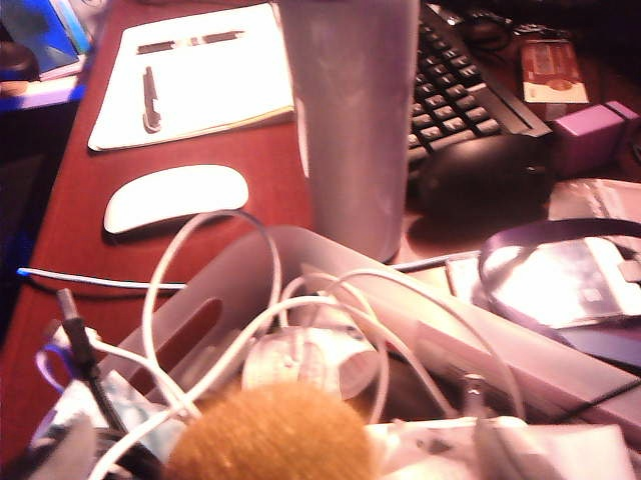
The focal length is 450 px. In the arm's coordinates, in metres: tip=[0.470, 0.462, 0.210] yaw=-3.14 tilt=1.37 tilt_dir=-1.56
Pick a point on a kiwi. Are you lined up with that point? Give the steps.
Kiwi: at (268, 433)
Where the gripper would land, going straight down: below the image
Gap right in the image ≈ -0.010 m
Gap up in the image ≈ 0.013 m
Image right, in the arm's axes = (cos(yaw), sin(yaw)) = (cos(-3.14), sin(-3.14)) = (-1.000, -0.002)
Image up, in the arm's axes = (-sin(yaw), cos(yaw)) = (0.002, -1.000)
Move = gap right × image right + gap up × image up = -0.010 × (-1.000, -0.002) + 0.013 × (0.002, -1.000) = (0.010, -0.013) m
Goal = tip + move = (0.470, 0.462) + (0.010, -0.013) = (0.480, 0.449) m
Distance to move = √(0.010² + (-0.013)²) = 0.016 m
Lined up (within 0.02 m)? 0.016 < 0.02, so yes
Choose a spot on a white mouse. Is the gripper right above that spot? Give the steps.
White mouse: at (175, 196)
Where the gripper would land, going straight down: below the image
Gap right in the image ≈ -0.130 m
Gap up in the image ≈ 0.250 m
Image right, in the arm's axes = (cos(yaw), sin(yaw)) = (cos(-3.14), sin(-3.14)) = (-1.000, -0.002)
Image up, in the arm's axes = (-sin(yaw), cos(yaw)) = (0.002, -1.000)
Move = gap right × image right + gap up × image up = -0.130 × (-1.000, -0.002) + 0.250 × (0.002, -1.000) = (0.131, -0.250) m
Goal = tip + move = (0.470, 0.462) + (0.131, -0.250) = (0.601, 0.212) m
Distance to move = √(0.131² + (-0.250)²) = 0.282 m
Lined up (within 0.02 m)? 0.282 ≥ 0.02, so no
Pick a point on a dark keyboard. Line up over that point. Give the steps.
Dark keyboard: at (461, 95)
Where the gripper would land, going straight down: below the image
Gap right in the image ≈ 0.111 m
Gap up in the image ≈ 0.325 m
Image right, in the arm's axes = (cos(yaw), sin(yaw)) = (cos(-3.14), sin(-3.14)) = (-1.000, -0.002)
Image up, in the arm's axes = (-sin(yaw), cos(yaw)) = (0.002, -1.000)
Move = gap right × image right + gap up × image up = 0.111 × (-1.000, -0.002) + 0.325 × (0.002, -1.000) = (-0.110, -0.325) m
Goal = tip + move = (0.470, 0.462) + (-0.110, -0.325) = (0.360, 0.137) m
Distance to move = √((-0.110)² + (-0.325)²) = 0.343 m
Lined up already (within 0.02 m)? 0.343 ≥ 0.02, so no
